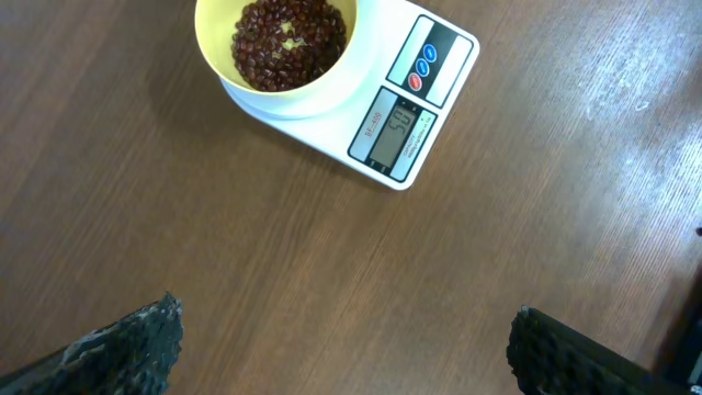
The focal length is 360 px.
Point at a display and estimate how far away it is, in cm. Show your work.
Pixel: (398, 126)
Opposite edges: (380, 162), (406, 110)
Apparent size = sqrt((406 - 380)^2 + (162 - 110)^2) = 58 px
Real size ≈ 5.0 cm
Distance from the camera = focal length * real size / apparent size = 360 * 5.0 / 58 = 31.0 cm
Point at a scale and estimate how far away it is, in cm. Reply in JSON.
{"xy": [376, 132], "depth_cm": 30.6}
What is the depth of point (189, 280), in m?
0.327
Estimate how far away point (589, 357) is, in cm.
6.9
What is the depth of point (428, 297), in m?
0.311
